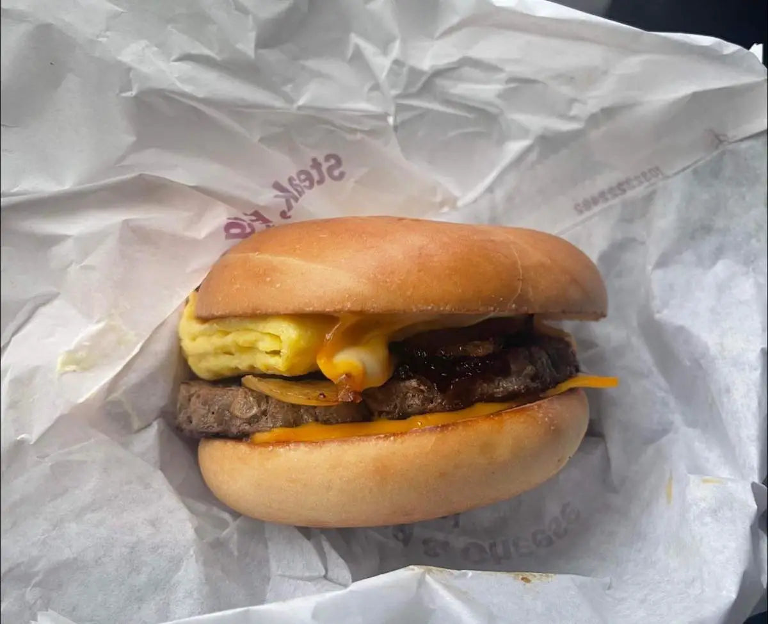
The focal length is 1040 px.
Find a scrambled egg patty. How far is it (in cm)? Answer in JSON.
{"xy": [251, 343], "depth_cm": 28.0}
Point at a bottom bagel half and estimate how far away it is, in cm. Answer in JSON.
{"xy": [398, 469], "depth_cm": 26.2}
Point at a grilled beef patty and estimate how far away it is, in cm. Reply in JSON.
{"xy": [408, 386], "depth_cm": 27.9}
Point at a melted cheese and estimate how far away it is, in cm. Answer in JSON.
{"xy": [416, 421], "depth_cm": 27.2}
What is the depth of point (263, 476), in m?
0.273
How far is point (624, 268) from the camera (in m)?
0.343
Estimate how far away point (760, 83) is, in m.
0.320
